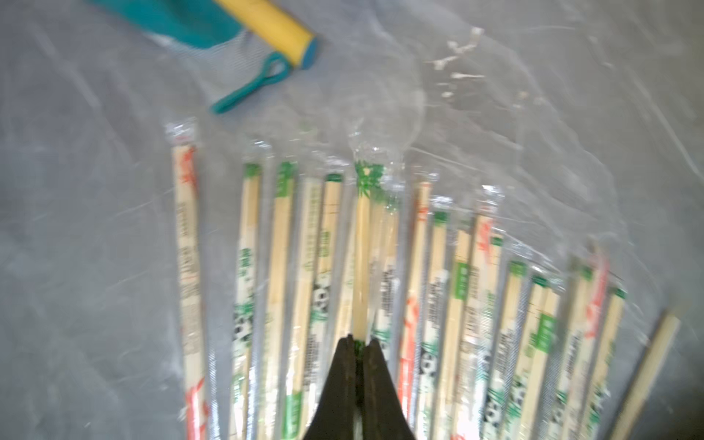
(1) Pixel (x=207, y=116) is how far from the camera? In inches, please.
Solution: Its depth is about 7.4 inches.
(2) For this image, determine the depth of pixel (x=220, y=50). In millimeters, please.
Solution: About 193 millimeters from the camera.
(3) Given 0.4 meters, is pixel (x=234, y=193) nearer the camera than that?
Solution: Yes
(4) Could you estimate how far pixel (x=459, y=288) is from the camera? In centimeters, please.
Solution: Depth: 19.7 centimeters.
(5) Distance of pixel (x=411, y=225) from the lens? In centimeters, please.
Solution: Approximately 20.0 centimeters.
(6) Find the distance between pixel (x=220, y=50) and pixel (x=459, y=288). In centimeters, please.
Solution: It's about 25.9 centimeters.
